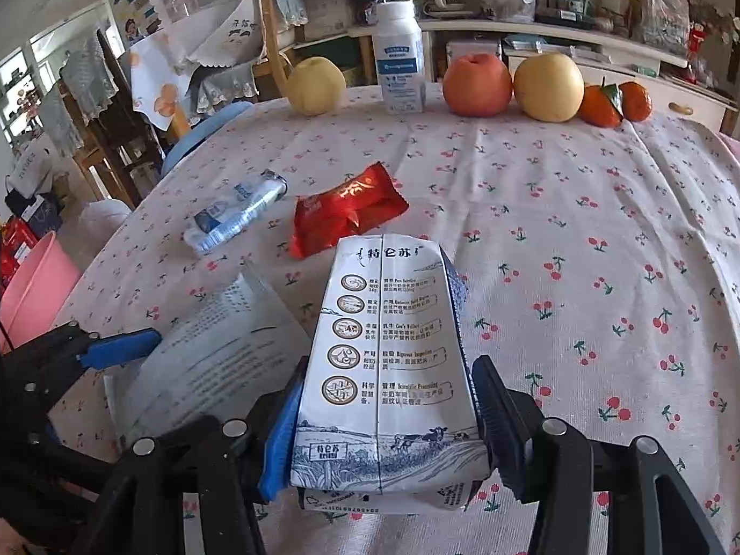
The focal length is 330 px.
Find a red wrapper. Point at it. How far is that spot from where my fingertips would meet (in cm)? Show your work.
Where the fingertips would meet: at (402, 371), depth ~ 12.9 cm
Red wrapper: at (365, 202), depth ~ 21.3 cm
Ahead = object depth - fingertip depth = 21.3 - 12.9 = 8.4 cm
Right of the fingertips ~ -2.3 cm
Down from the fingertips ~ -8.8 cm
Total distance = sqrt(ahead**2 + right**2 + down**2) = sqrt(8.4**2 + (-2.3)**2 + (-8.8)**2) = 12.4 cm
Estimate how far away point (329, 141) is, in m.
0.33
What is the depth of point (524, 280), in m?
0.18
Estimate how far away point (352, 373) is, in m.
0.10
